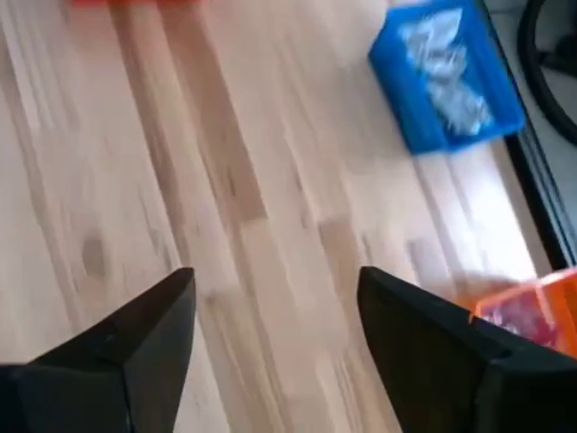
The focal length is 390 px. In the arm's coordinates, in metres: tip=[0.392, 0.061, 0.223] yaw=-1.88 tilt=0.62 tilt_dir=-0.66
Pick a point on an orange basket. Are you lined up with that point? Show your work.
Orange basket: pixel (546, 310)
Going straight down, the gripper lands at: (192, 297)
Error right in the image ≈ 0.382 m
Error up in the image ≈ -0.011 m
Image right, in the arm's axes = (cos(yaw), sin(yaw)) = (cos(-1.88), sin(-1.88)) = (-0.304, -0.953)
Image up, in the arm's axes = (-sin(yaw), cos(yaw)) = (0.953, -0.304)
Move = error right * image right + error up * image up = 0.382 * (-0.304, -0.953) + (-0.011) * (0.953, -0.304) = (-0.127, -0.361) m
Goal = tip + move = (0.392, 0.061) + (-0.127, -0.361) = (0.265, -0.300) m
Distance to move = sqrt((-0.127)^2 + (-0.361)^2) = 0.383 m
Lined up (within 0.02 m)? 0.383 >= 0.02, so no
